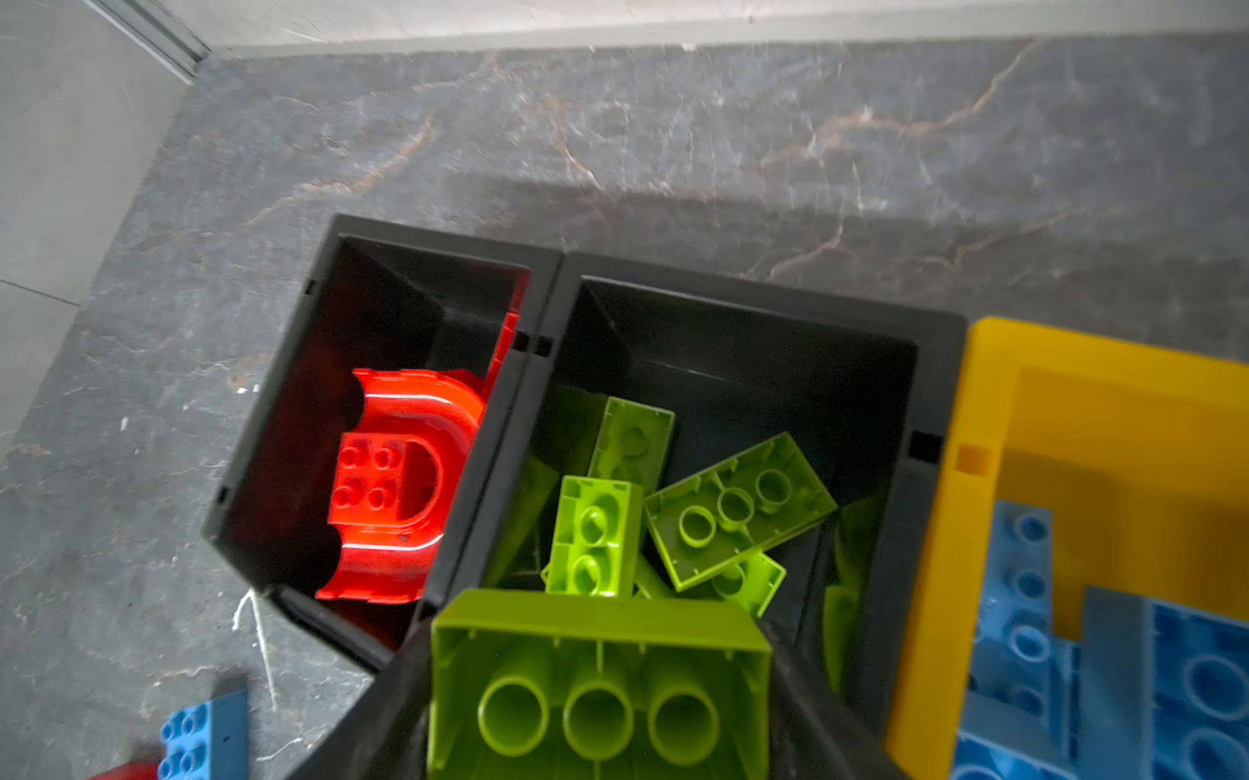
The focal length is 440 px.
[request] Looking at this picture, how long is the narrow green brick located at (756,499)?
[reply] roughly 6.4 cm
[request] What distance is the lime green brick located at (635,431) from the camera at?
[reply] roughly 19.5 cm
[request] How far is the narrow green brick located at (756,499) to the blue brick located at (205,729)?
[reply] roughly 30.3 cm
